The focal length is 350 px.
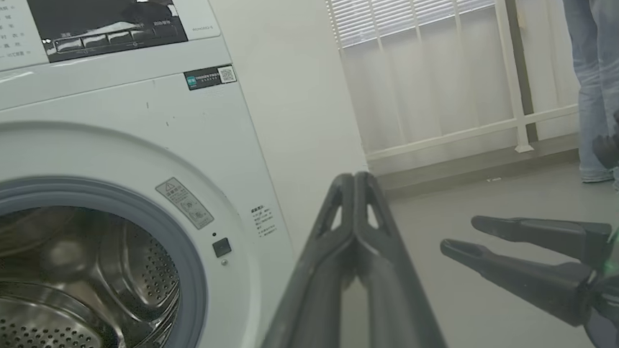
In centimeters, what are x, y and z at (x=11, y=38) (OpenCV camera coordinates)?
(-31.2, -14.3, 39.5)

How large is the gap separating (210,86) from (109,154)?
146 millimetres

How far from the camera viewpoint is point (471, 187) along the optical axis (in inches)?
62.79

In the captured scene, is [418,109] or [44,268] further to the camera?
[418,109]

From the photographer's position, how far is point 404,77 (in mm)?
1785

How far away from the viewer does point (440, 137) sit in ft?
6.063

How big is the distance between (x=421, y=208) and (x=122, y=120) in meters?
1.322

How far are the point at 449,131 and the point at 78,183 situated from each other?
68.80 inches

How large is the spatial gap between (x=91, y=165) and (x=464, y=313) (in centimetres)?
87.0

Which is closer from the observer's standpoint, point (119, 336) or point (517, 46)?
point (119, 336)

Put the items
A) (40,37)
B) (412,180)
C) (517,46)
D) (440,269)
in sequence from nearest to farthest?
(40,37) → (440,269) → (517,46) → (412,180)

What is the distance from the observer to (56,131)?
42.4 cm

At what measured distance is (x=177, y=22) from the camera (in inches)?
18.48

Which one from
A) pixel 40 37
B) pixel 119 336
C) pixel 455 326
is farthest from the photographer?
pixel 455 326

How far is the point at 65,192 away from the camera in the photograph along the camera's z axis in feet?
1.417

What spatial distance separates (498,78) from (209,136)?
1665mm

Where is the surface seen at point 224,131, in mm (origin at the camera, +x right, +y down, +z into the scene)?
(-115, -58, 499)

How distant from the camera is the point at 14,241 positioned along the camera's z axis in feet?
1.418

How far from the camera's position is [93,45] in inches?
16.85

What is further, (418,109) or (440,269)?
(418,109)

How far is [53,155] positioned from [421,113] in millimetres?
1711

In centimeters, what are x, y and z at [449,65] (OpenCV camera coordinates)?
(70.7, -55.6, 169.6)

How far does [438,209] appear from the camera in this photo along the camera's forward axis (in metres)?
1.472
